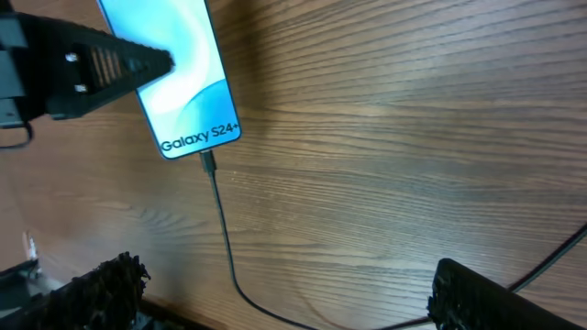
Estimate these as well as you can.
Determine whether the phone at 186,100 is within 0.4 meters of the end-effector fingertips. Write 1 for yes and 0 for no. 1
